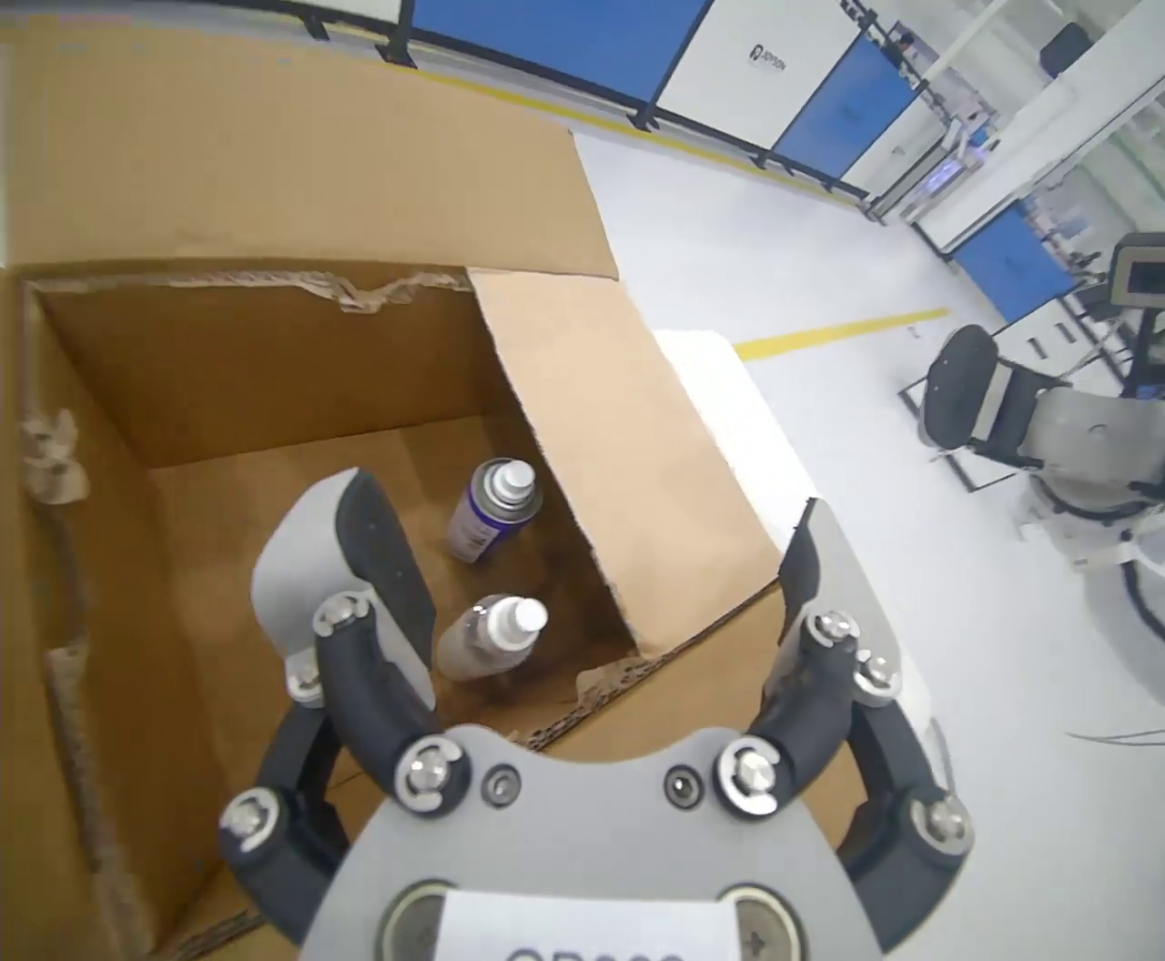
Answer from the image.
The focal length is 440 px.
Give an estimate of the distance between the open cardboard box near (228, 362) and the spray can near (498, 507). [mm] Leave out the unit.
162
Determine whether the spray can is wider than 100mm.
No
The spray can — depth in mm? Leave out the unit.
258
How far is the open cardboard box from me, looking through this camera in mm? Leave out the unit.
220
